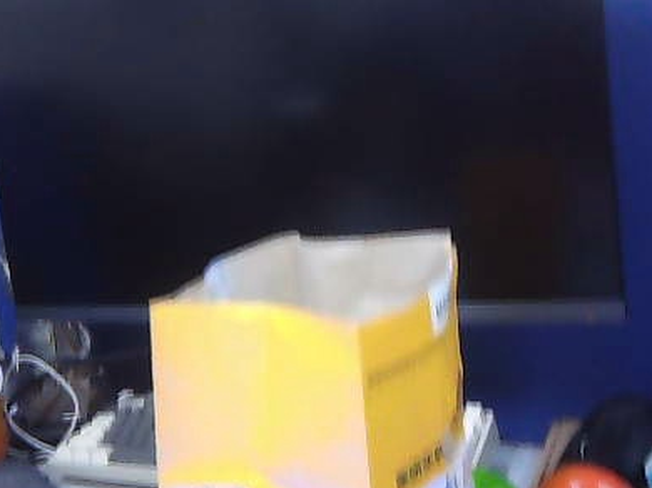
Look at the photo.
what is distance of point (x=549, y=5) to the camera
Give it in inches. Depth: 22.3 inches.
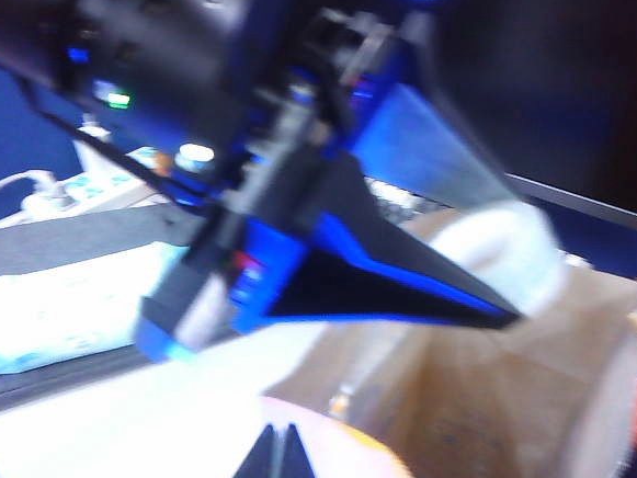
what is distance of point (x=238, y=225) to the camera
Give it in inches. Depth: 4.5 inches.
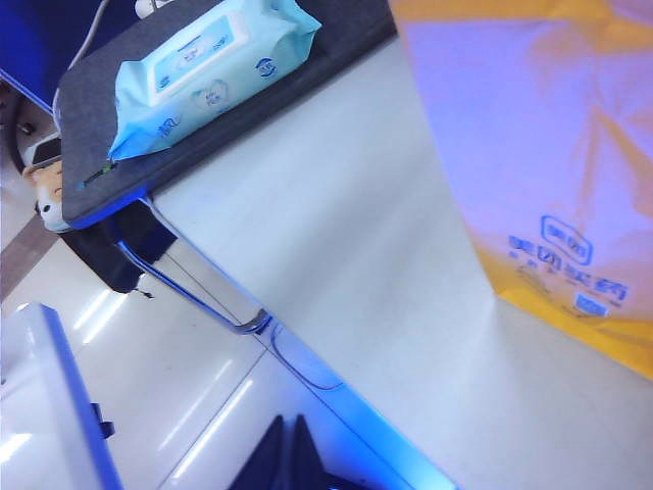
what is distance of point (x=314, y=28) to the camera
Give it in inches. Depth: 16.5 inches.
